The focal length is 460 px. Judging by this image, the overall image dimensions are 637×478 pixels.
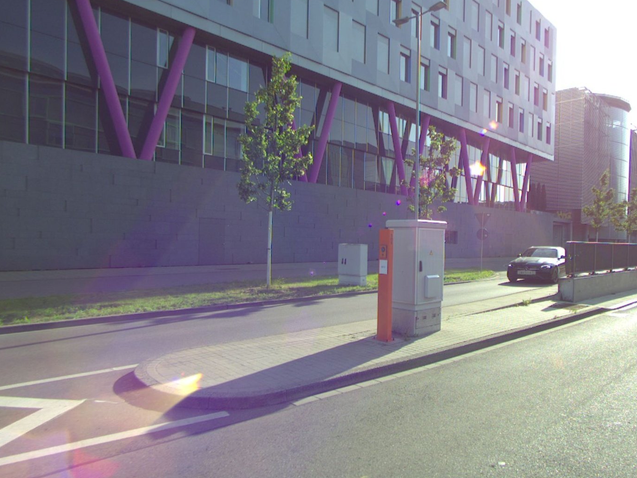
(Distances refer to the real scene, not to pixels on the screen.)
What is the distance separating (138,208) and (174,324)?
588 inches

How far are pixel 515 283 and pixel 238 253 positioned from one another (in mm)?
14667

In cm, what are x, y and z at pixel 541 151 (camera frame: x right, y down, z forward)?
(2668, -1002, 5438)

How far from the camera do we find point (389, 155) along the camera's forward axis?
120 ft

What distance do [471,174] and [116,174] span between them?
32.5 m

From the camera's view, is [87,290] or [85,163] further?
[85,163]

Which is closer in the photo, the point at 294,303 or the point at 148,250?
the point at 294,303

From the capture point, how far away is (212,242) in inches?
967

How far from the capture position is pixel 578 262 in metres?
13.4

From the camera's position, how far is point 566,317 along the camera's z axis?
944 centimetres

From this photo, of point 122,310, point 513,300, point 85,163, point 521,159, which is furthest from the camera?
point 521,159

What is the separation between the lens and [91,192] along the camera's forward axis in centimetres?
2055

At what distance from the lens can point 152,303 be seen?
10.6m

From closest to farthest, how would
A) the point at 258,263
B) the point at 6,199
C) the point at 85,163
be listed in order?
the point at 6,199
the point at 85,163
the point at 258,263

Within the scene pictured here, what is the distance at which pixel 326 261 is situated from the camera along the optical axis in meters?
29.9

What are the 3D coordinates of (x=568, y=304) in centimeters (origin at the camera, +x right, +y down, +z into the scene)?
(614, 155, 1110)

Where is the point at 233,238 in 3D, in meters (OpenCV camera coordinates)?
(-4.66, -0.01, 25.45)

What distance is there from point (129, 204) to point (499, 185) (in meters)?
42.3

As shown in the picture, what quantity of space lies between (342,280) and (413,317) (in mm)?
9613

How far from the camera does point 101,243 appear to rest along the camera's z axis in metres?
20.8

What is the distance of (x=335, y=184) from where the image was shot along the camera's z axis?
3076 centimetres

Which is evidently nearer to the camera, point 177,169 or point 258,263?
point 177,169

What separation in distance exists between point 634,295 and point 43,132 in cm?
2344
